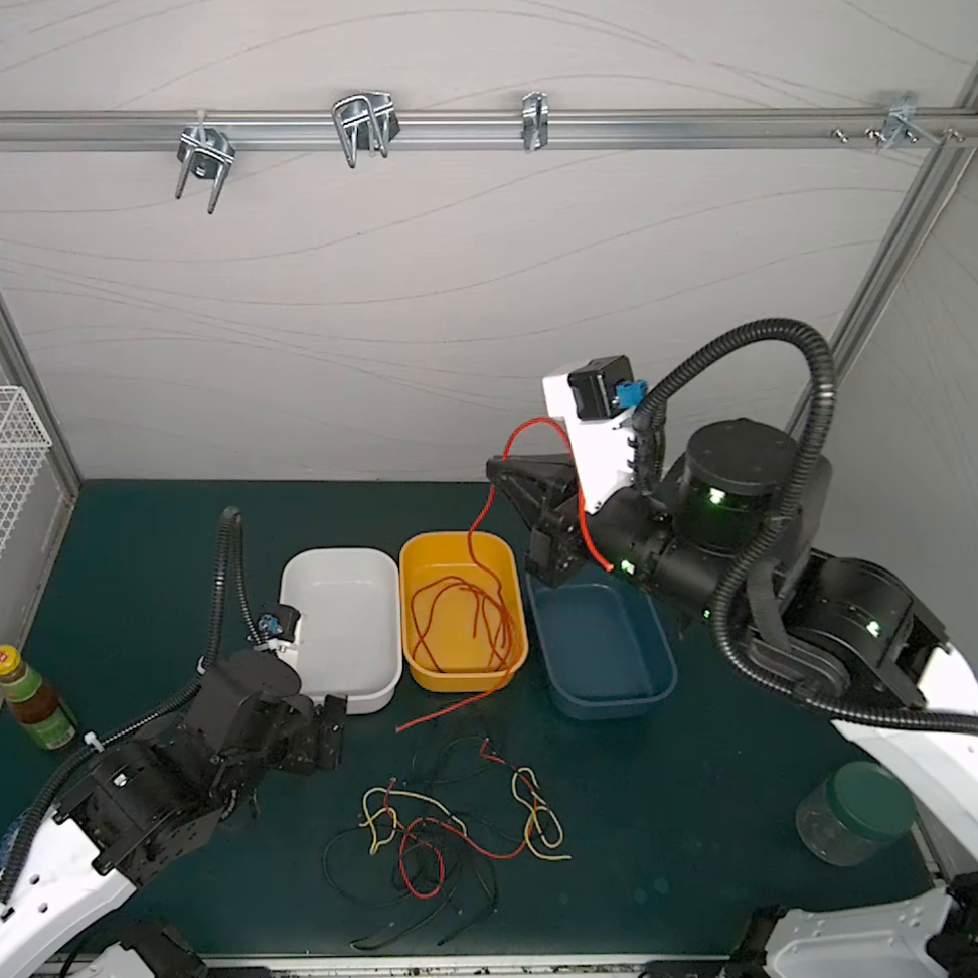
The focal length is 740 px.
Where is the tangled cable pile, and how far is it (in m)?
(429, 840), 0.850 m
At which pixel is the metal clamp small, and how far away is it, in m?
(536, 130), 0.795 m
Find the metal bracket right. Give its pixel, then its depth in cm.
(901, 117), 78.3 cm
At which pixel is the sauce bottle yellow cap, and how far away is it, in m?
(34, 706), 0.850 m
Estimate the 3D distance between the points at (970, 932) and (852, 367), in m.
0.85
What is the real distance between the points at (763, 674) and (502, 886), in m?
0.54
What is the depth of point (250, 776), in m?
0.56
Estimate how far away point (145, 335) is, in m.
1.05
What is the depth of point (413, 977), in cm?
77.7
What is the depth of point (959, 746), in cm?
38.5
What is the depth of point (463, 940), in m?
0.79
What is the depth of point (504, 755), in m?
0.93
